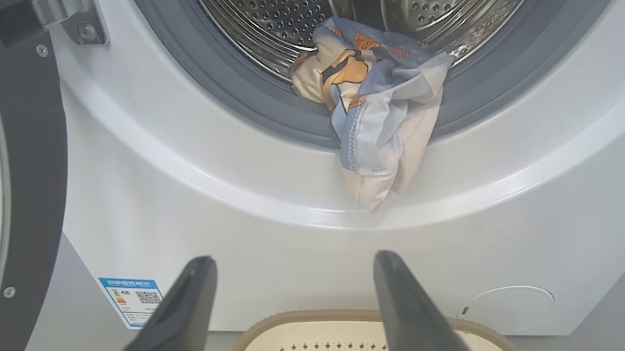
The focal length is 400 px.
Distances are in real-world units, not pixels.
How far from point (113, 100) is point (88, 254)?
0.611 ft

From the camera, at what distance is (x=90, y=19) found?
0.272 m

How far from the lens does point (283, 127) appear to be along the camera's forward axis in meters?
0.335

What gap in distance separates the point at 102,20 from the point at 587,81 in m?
0.354

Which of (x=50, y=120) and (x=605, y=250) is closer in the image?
(x=50, y=120)

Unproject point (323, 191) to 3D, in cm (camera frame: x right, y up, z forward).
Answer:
(0.9, -1.5, 37.5)

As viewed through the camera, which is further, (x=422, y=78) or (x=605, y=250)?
(x=605, y=250)

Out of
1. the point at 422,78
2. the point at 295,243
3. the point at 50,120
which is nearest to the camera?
the point at 50,120

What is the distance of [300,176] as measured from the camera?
1.195ft

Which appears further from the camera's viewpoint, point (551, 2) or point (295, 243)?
point (295, 243)

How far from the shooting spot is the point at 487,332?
14.90 inches

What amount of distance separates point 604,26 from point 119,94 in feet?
1.169

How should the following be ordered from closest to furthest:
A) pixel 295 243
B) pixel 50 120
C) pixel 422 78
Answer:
pixel 50 120 → pixel 422 78 → pixel 295 243

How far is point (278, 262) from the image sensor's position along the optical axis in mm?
415

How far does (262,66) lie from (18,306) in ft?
0.899

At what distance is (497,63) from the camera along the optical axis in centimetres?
31.0

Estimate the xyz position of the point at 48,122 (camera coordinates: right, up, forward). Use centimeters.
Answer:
(-16.5, 3.3, 24.4)

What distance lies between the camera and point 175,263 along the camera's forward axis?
416 mm

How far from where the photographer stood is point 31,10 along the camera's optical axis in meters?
0.228

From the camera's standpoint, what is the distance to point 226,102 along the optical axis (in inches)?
12.56

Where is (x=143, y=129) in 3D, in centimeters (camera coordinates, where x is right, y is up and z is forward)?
(-14.1, 3.9, 32.9)

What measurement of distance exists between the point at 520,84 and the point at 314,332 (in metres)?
0.298

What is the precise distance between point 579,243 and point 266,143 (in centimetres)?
31.9
